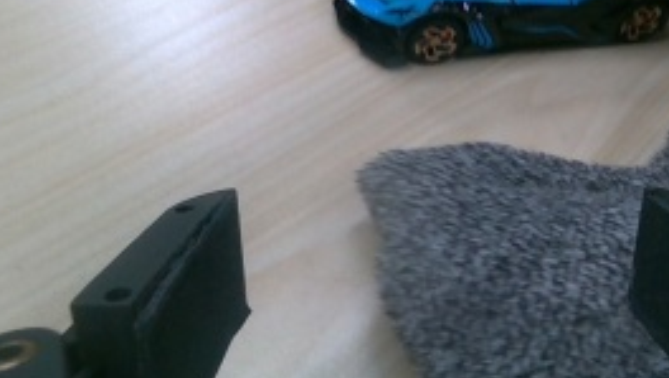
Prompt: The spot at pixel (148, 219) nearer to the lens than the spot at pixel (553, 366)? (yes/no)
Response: No

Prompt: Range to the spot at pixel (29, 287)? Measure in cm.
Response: 16.0 centimetres

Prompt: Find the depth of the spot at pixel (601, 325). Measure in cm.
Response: 9.8 centimetres

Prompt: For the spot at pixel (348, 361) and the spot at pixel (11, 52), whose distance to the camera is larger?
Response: The spot at pixel (11, 52)

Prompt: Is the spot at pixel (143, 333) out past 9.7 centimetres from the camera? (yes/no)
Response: No

